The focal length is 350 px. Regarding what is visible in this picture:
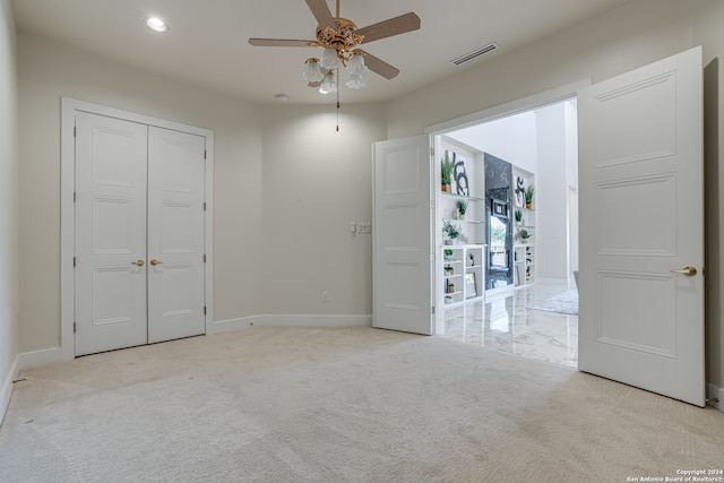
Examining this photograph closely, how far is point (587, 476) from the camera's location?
1613mm

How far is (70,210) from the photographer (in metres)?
3.37

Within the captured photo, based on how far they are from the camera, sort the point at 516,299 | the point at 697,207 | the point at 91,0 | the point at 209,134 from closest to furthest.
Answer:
the point at 697,207 → the point at 91,0 → the point at 209,134 → the point at 516,299

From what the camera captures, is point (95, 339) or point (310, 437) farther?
point (95, 339)

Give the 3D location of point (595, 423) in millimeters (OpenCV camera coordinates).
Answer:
(1397, 1089, 2094)

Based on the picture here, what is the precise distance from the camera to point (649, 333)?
8.33 ft

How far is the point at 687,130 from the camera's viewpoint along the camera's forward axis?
2.36 m

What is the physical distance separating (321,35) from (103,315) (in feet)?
11.2

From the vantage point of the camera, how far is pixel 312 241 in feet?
15.7

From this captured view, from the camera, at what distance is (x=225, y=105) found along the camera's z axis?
14.8 ft

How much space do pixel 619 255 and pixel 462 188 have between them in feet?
13.3

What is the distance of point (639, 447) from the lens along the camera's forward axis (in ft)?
6.06

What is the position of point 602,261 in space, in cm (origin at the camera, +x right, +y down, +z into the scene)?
(194, 16, 282)

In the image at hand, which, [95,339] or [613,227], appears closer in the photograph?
[613,227]

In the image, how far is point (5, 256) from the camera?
2.47 meters

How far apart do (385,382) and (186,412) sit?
140 centimetres

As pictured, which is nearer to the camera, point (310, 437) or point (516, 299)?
point (310, 437)

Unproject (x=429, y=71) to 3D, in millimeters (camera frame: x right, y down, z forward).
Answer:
(748, -1887, 3893)

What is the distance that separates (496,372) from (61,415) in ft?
10.3

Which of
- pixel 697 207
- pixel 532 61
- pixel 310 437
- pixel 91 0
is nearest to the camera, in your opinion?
pixel 310 437

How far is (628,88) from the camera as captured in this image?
265 centimetres

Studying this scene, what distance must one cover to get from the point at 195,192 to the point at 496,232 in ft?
19.5

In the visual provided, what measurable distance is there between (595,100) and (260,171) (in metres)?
3.83
